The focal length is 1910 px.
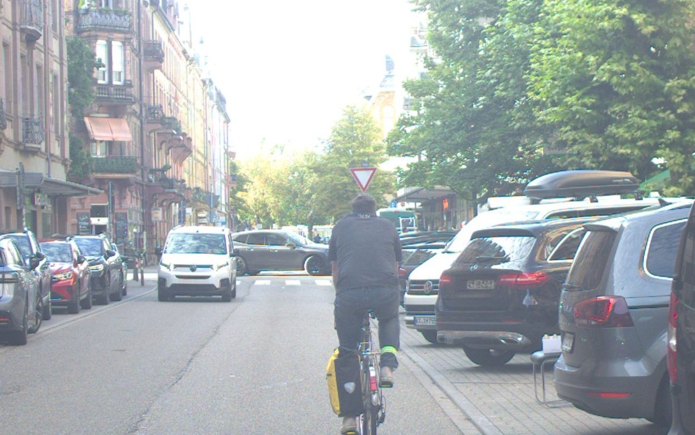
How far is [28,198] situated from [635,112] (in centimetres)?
1726

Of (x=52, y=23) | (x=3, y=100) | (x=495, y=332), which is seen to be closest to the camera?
(x=495, y=332)

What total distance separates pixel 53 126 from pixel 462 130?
1238 cm

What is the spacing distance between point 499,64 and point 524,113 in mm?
1736

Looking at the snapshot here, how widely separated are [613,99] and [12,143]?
54.1 feet

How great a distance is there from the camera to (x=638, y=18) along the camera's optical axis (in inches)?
1688

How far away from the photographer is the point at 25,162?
55002 millimetres

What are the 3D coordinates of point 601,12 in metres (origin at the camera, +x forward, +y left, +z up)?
(42.73, -5.66, 4.52)

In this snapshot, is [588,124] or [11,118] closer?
[588,124]

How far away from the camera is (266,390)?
19.0 metres

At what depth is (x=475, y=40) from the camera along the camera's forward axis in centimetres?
5751

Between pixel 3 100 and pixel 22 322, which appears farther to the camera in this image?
pixel 3 100

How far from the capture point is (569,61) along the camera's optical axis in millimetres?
44985

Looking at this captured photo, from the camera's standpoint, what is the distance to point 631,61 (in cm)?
4352

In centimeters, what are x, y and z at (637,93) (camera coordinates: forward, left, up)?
(4496, -680, 289)

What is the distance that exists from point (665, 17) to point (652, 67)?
1.13 metres

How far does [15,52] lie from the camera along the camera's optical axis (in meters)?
53.2

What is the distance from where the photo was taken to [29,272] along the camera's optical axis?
2611 cm

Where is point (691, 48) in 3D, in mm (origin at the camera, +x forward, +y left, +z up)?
(43262, -7753, 3787)

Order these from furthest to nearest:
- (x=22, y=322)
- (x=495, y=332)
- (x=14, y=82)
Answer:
(x=14, y=82) > (x=22, y=322) > (x=495, y=332)

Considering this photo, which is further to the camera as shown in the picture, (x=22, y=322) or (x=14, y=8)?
(x=14, y=8)

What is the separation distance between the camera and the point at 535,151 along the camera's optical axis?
62.5 meters

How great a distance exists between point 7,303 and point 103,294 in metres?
13.8
